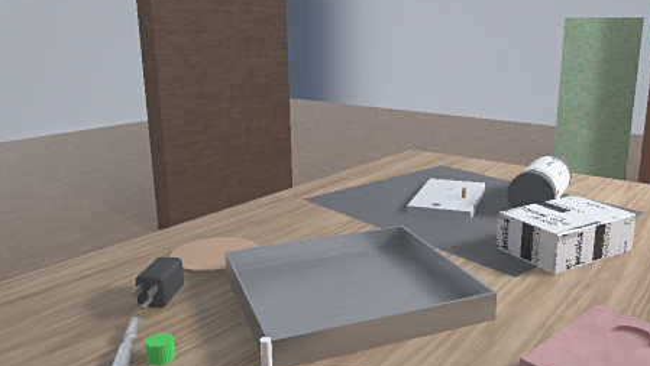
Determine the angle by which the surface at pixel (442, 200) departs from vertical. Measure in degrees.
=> 88°
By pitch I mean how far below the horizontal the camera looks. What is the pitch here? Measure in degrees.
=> 15°
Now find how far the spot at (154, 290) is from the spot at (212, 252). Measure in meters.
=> 0.123 m
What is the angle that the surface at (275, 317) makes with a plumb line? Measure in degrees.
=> 90°
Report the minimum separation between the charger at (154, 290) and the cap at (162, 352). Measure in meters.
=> 0.056 m
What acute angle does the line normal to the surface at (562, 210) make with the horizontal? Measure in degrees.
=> 90°
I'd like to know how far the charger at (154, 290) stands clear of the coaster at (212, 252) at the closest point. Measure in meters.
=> 0.028 m
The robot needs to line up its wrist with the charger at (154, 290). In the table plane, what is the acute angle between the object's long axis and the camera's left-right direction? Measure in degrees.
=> 82°
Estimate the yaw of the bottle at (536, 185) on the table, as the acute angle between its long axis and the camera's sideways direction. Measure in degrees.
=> 57°
